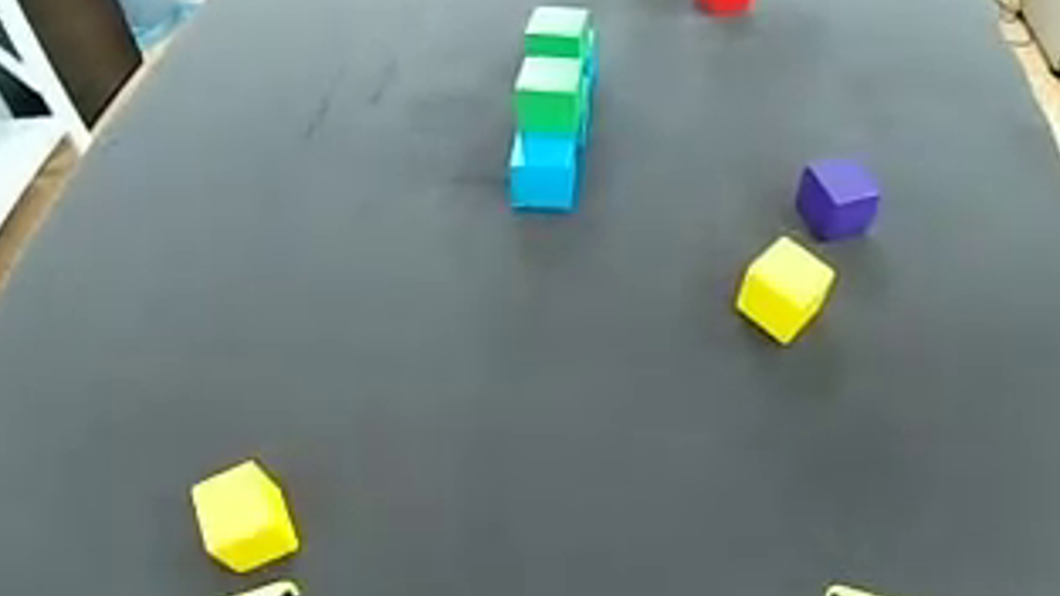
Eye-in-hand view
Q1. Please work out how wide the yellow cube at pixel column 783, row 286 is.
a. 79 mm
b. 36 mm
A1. b

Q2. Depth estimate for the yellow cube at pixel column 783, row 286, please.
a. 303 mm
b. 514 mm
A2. a

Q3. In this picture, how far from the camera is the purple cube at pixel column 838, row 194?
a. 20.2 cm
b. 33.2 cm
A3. b

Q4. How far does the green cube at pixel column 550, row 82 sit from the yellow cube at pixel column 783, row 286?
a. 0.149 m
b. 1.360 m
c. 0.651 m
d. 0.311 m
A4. a

